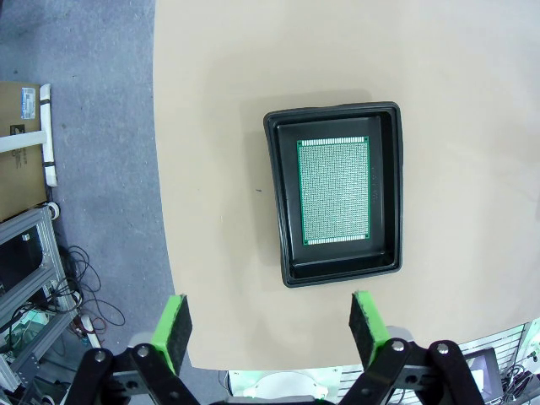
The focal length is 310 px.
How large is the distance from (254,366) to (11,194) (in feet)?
4.04

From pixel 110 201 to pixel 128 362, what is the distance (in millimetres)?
1319

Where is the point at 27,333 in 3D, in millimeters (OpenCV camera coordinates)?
(-1447, 760, 1270)

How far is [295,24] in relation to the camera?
279 millimetres

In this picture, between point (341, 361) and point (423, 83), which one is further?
point (341, 361)

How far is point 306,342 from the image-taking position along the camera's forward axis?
1.285ft

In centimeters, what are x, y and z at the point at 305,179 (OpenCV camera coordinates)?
(3.8, -2.9, 32.5)

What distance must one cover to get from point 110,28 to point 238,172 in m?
1.20

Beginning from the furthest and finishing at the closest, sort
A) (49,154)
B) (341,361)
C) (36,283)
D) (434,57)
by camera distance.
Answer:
(49,154) > (36,283) > (341,361) > (434,57)

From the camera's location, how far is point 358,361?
405mm

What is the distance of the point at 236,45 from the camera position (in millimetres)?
286

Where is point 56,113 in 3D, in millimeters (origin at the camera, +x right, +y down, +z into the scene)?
(-985, -429, 1112)

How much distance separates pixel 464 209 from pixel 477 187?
0.03m

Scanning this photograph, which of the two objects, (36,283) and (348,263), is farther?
(36,283)

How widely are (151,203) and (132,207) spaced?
98 millimetres

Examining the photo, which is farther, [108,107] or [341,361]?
[108,107]

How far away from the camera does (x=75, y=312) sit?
128.8 centimetres

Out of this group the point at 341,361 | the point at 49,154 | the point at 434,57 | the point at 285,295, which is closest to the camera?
the point at 434,57

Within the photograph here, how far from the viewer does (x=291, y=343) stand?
392mm

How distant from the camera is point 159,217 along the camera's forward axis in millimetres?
1250

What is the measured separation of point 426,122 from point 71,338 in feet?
6.85

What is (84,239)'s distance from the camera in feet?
4.22

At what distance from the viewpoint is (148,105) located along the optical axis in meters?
1.11
